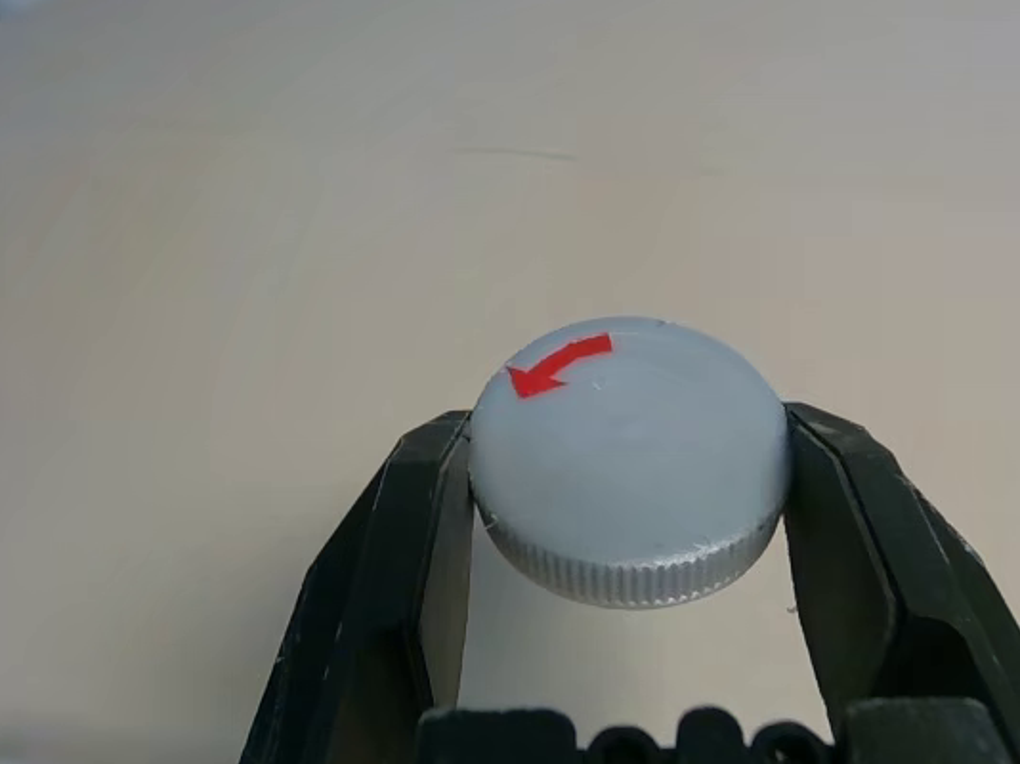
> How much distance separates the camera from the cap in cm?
Somewhere near 11.7 centimetres.
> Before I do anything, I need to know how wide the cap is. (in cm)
4.9 centimetres or so.
